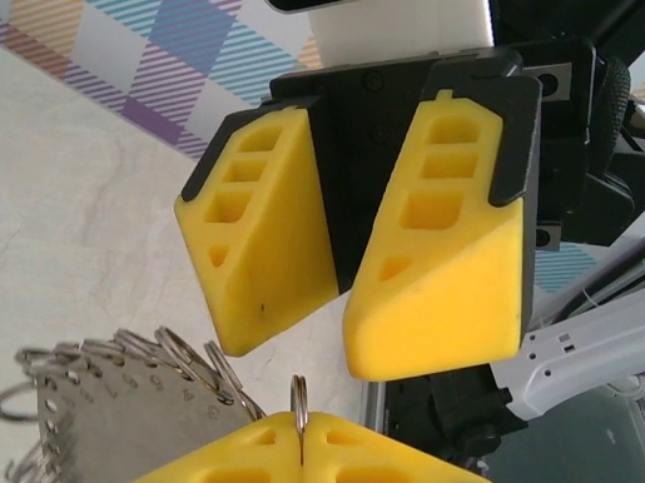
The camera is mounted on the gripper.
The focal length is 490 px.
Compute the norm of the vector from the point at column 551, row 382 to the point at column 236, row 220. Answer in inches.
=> 15.1
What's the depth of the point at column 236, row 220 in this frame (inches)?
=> 4.4
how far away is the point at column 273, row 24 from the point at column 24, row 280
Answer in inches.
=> 15.9
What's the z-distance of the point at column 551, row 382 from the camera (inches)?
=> 16.1
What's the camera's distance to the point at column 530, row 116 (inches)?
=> 3.9
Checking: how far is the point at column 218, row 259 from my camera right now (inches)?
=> 4.0
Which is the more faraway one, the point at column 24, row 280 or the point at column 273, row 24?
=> point at column 273, row 24
